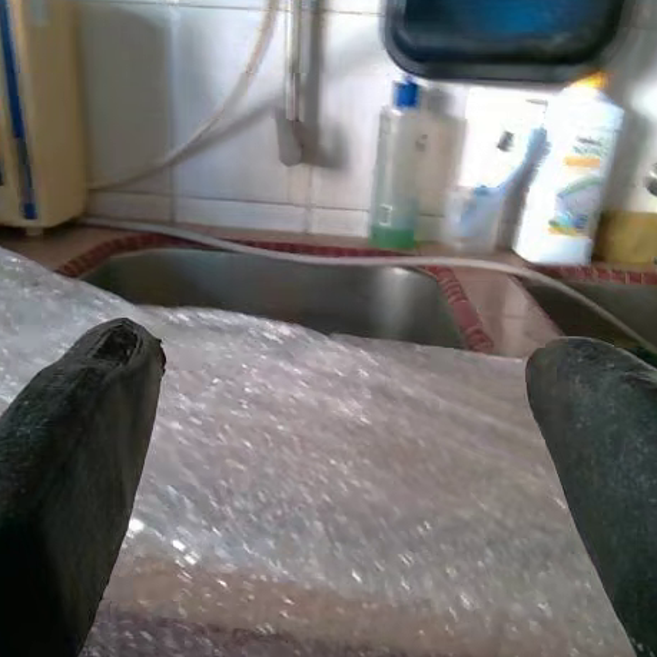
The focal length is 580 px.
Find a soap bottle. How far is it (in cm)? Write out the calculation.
Pixel: (400, 152)
Endpoints: (392, 247), (409, 79)
Apparent span = sqrt((409 - 392)**2 + (247 - 79)**2) = 169 px
Real span ~ 19.9 cm
Depth = focal length * real span / apparent span = 580 * 19.9 / 169 = 68.3 cm
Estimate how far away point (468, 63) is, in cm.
65.6
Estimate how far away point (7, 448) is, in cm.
6.3
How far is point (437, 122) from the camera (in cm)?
72.8
